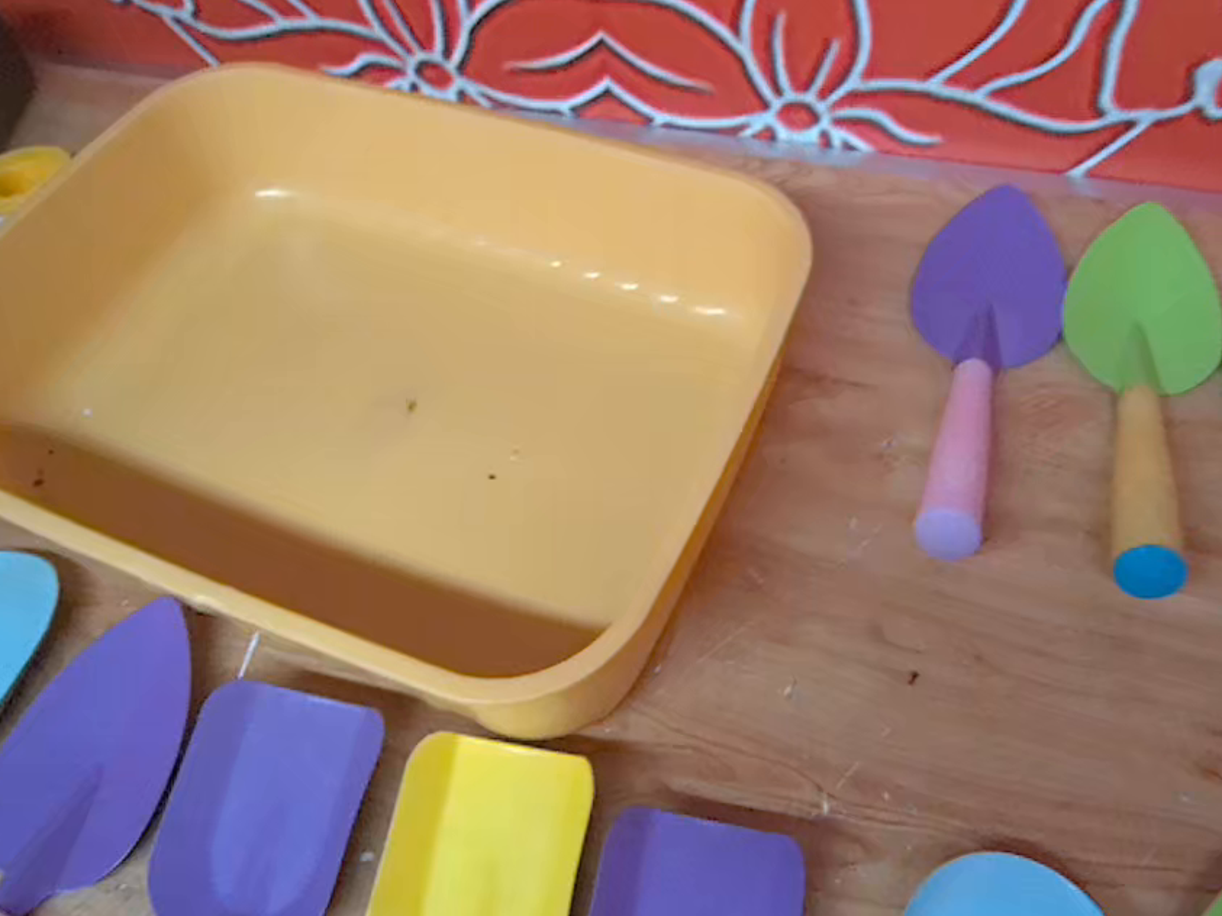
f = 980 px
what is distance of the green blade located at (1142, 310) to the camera 46.3 centimeters, roughly.
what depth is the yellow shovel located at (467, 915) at 33.0 centimeters from the camera.
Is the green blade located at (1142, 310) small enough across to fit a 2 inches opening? No
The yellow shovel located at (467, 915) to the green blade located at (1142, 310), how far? Approximately 38.3 centimeters.
